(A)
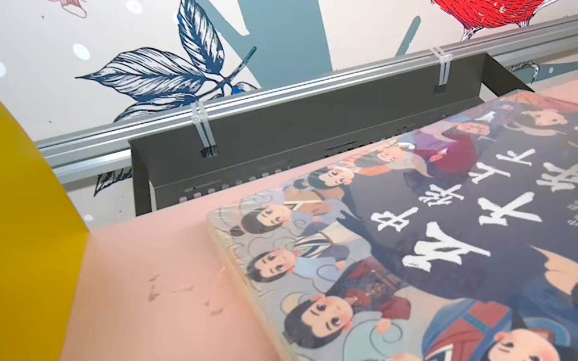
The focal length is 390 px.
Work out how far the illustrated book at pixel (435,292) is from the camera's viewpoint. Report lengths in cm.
12.4 cm
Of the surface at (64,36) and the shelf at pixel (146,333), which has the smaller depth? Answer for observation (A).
The shelf at pixel (146,333)
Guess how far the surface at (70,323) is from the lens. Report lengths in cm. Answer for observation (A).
20.8 cm
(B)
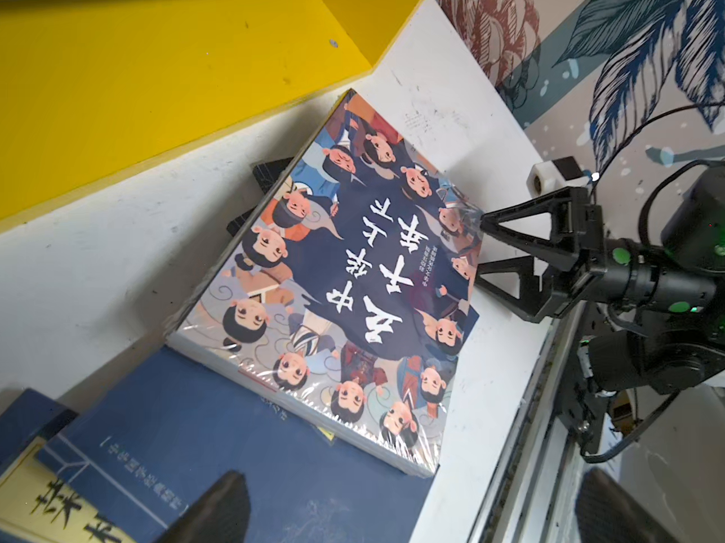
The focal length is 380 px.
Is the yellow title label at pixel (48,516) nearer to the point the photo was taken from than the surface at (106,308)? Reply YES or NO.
YES
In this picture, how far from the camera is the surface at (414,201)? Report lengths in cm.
32.3 cm
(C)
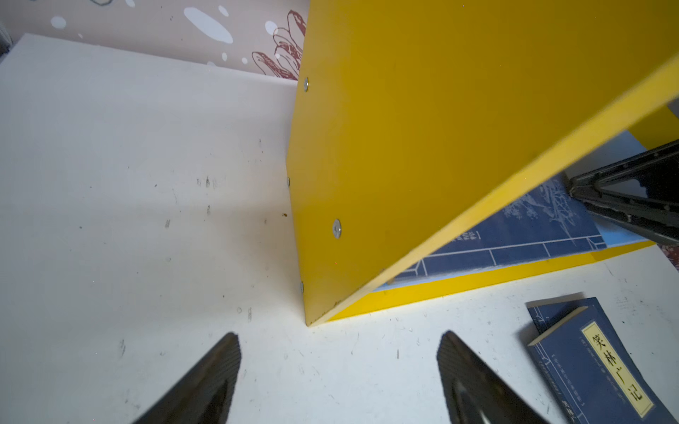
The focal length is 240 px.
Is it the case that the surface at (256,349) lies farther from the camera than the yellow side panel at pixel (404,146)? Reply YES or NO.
YES
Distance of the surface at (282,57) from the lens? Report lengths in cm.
41.1 cm
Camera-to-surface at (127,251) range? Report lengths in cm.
22.8 cm
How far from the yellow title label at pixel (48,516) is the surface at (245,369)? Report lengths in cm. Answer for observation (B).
9.1 cm
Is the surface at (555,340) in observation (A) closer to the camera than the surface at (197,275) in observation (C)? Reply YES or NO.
YES
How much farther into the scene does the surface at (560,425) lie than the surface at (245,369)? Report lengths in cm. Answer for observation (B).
17.5 cm
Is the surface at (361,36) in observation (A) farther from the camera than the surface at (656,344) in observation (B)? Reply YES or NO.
YES
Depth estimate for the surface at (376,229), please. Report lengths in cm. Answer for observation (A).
16.8 cm
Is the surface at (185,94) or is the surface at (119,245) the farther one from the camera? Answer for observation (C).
The surface at (185,94)
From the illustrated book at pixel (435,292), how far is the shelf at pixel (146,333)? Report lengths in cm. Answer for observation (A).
12.9 cm
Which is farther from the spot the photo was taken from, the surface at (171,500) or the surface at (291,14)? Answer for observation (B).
The surface at (291,14)
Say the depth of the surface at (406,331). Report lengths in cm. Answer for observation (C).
26.8 cm
